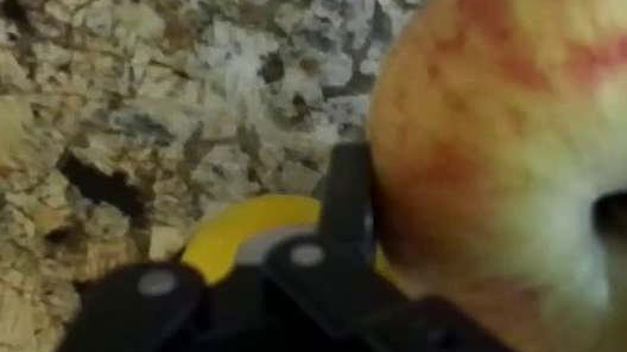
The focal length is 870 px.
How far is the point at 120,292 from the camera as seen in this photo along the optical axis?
0.113m

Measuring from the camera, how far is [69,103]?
0.273 meters

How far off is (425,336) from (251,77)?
0.554 ft

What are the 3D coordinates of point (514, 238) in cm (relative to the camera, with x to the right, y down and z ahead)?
(3.1, 1.0, 13.4)

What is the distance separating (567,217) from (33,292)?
0.218m

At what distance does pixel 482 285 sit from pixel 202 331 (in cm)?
4.8

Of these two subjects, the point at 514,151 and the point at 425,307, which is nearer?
the point at 425,307

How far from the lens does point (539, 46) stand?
12.7 centimetres

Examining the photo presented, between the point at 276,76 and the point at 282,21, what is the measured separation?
0.016m

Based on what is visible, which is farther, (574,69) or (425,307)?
(574,69)

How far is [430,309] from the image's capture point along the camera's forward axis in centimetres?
9.9

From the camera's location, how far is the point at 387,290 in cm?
10.9

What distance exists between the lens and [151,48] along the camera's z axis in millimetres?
258

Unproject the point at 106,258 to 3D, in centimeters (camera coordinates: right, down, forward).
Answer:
(-6.5, 2.6, 29.3)

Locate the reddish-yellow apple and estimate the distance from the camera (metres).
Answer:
(606, 123), 0.125 metres

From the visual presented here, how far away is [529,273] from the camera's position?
0.136 meters

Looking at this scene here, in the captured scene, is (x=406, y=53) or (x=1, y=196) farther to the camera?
(x=1, y=196)

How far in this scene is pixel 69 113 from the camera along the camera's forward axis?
27.4cm
